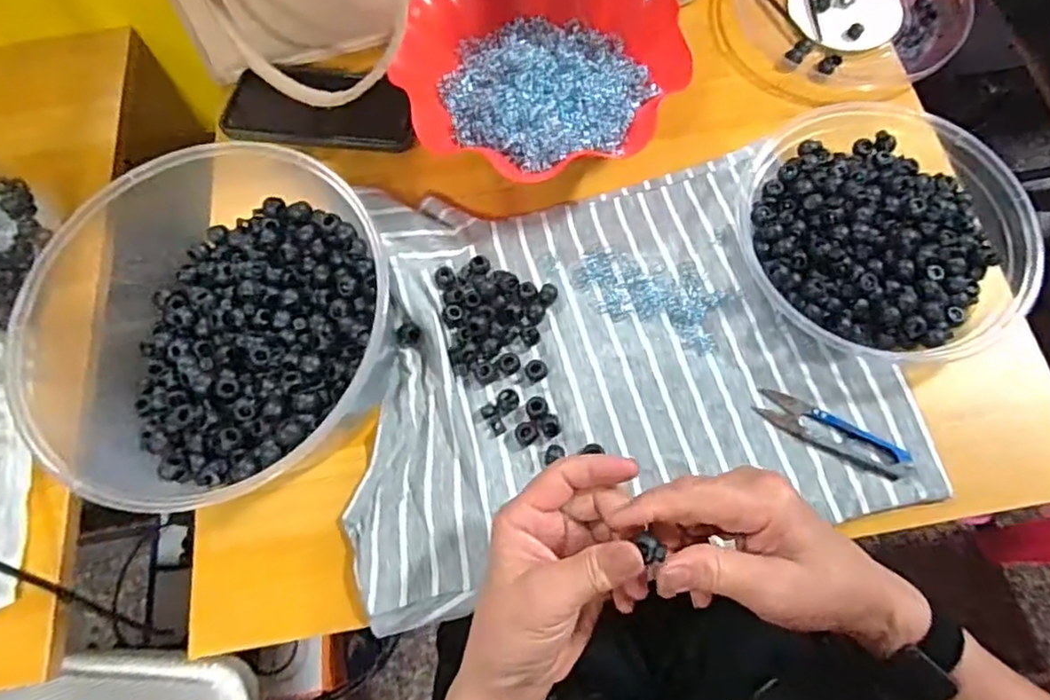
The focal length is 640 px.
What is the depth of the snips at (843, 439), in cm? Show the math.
Opposite edges: (759, 393), (912, 469)
True size ≈ 11.3 cm
Apparent size = sqrt((912 - 759)^2 + (469 - 393)^2) = 171 px
Depth = focal length * true size / apparent size = 640 * 11.3 / 171 = 42.3 cm
